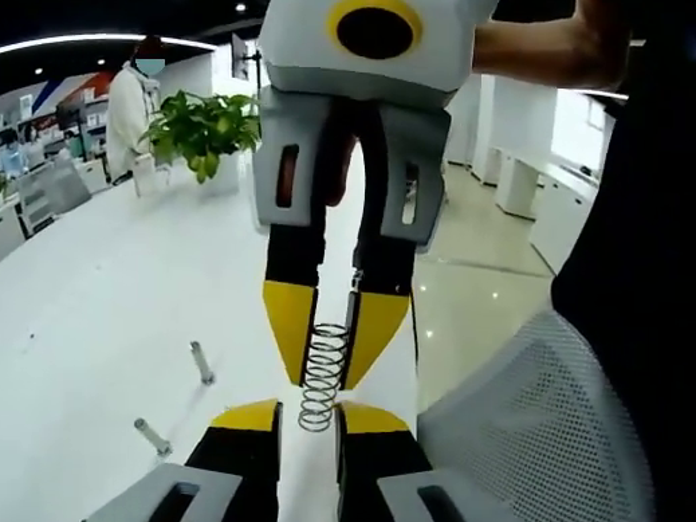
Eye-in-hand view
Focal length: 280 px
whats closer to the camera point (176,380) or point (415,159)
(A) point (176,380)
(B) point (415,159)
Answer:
(B) point (415,159)
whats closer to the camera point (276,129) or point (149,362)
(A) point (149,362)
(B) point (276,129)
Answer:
(B) point (276,129)
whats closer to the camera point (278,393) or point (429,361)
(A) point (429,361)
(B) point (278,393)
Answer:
(B) point (278,393)
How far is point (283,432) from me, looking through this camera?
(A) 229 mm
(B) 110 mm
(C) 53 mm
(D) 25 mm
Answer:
(A) 229 mm
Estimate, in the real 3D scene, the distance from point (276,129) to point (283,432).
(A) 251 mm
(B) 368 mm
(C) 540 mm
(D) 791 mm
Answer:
(A) 251 mm
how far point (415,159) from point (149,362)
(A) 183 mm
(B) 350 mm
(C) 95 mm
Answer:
(B) 350 mm
